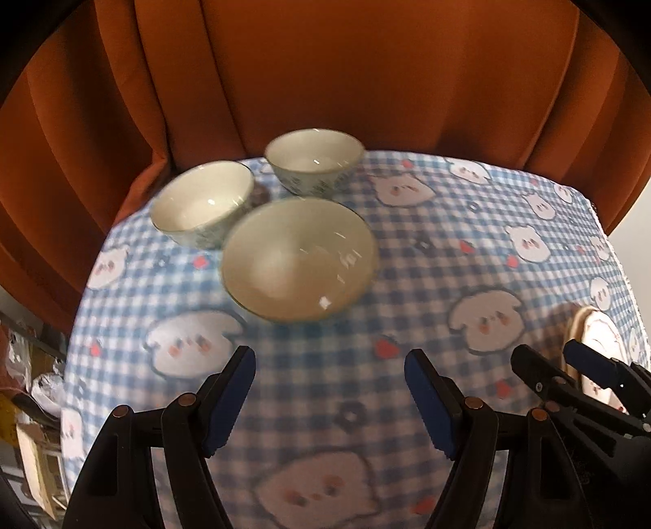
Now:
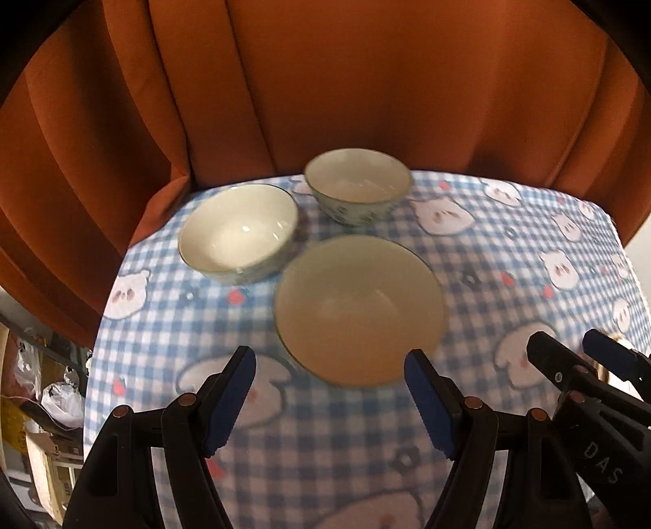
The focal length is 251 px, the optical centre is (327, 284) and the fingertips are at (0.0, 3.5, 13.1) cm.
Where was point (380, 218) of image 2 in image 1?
[332, 188]
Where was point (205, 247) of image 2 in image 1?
[176, 217]
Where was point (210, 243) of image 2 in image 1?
[180, 214]
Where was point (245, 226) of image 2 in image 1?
[212, 200]
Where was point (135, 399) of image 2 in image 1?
[108, 358]
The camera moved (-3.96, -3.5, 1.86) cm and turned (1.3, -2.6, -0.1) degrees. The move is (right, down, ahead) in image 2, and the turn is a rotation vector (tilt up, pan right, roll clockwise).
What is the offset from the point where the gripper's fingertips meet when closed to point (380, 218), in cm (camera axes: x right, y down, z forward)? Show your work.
Same point in image 1: (332, 188)
Lens distortion: small
With the camera's turn undone = (332, 188) rotated by (-1.3, 2.6, 0.1) degrees = (343, 194)
Shift in x = 343 - 380 = -37 px
Pixels from centre = 343 - 327 = 16 px
Depth = (focal length * move right - pixels from centre * move ahead) / shift = (251 * (-3.96) - 16 * 1.86) / (-37) = (-993.96 - 29.76) / (-37) = -1023.72 / (-37) = 27.7 cm
Right of the camera ≈ 6.0 cm
Down from the camera ≈ -7.6 cm
Offset = (right, down, depth) - fingertips = (6.0, -7.6, 27.7) - (0.0, 3.5, 13.1) = (6.0, -11.1, 14.6) cm
Between the fingers? no
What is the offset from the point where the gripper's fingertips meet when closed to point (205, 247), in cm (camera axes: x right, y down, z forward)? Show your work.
Same point in image 1: (176, 217)
Lens distortion: too large to triangulate
Depth by eye ≈ 25.1 cm
Right of the camera ≈ -13.5 cm
Down from the camera ≈ -4.1 cm
Offset = (right, down, depth) - fingertips = (-13.5, -4.1, 25.1) - (0.0, 3.5, 13.1) = (-13.5, -7.6, 12.0) cm
Between the fingers? no
